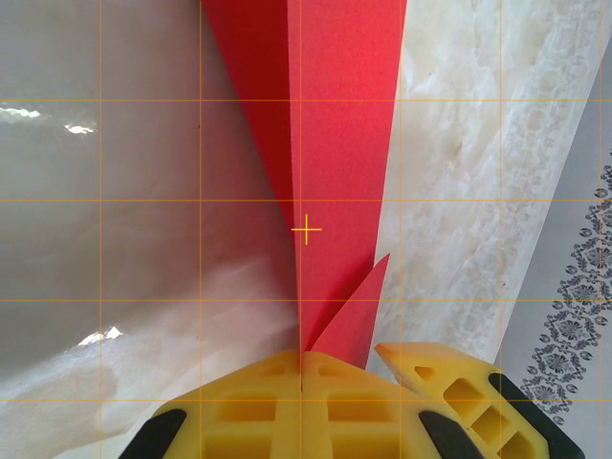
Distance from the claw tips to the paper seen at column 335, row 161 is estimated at 60 millimeters.
